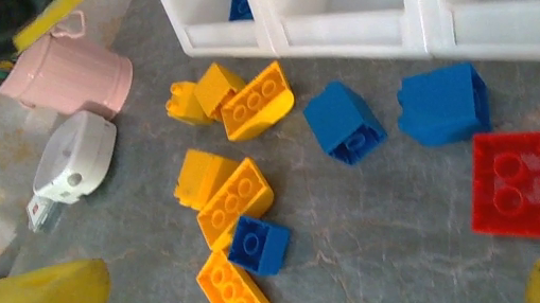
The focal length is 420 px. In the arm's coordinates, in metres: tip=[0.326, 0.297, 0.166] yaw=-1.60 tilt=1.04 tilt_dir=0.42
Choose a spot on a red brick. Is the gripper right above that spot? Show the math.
Red brick: at (511, 182)
Spot straight below the gripper: (498, 298)
Gap right in the image ~ 0.021 m
Gap up in the image ~ 0.049 m
Image right, in the arm's axes = (cos(yaw), sin(yaw)) = (cos(-1.60), sin(-1.60)) = (-0.029, -1.000)
Image up, in the arm's axes = (-sin(yaw), cos(yaw)) = (1.000, -0.029)
Move = gap right * image right + gap up * image up = 0.021 * (-0.029, -1.000) + 0.049 * (1.000, -0.029) = (0.048, -0.022) m
New position = tip + move = (0.326, 0.297) + (0.048, -0.022) = (0.374, 0.275) m
Distance to move = sqrt(0.048**2 + (-0.022)**2) = 0.053 m
Lined up (within 0.02 m)? 0.053 >= 0.02, so no
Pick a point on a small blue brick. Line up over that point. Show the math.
Small blue brick: at (258, 244)
Spot straight below the gripper: (498, 298)
Gap right in the image ~ -0.139 m
Gap up in the image ~ 0.035 m
Image right, in the arm's axes = (cos(yaw), sin(yaw)) = (cos(-1.60), sin(-1.60)) = (-0.029, -1.000)
Image up, in the arm's axes = (-sin(yaw), cos(yaw)) = (1.000, -0.029)
Move = gap right * image right + gap up * image up = -0.139 * (-0.029, -1.000) + 0.035 * (1.000, -0.029) = (0.039, 0.138) m
New position = tip + move = (0.326, 0.297) + (0.039, 0.138) = (0.365, 0.435) m
Distance to move = sqrt(0.039**2 + 0.138**2) = 0.143 m
Already lined up (within 0.02 m)? 0.143 >= 0.02, so no
